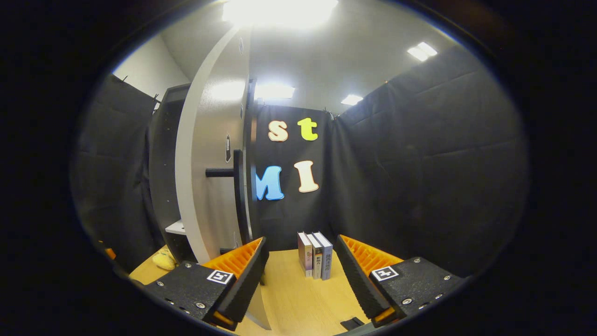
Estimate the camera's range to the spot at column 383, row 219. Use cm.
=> 77.1 cm.
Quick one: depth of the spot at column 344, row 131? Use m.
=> 1.210 m.
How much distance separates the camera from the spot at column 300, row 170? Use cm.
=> 118.0 cm.
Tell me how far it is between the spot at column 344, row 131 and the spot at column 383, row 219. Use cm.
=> 85.9 cm.
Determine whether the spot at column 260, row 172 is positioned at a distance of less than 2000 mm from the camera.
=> Yes.
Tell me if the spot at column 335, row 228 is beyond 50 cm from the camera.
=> Yes.
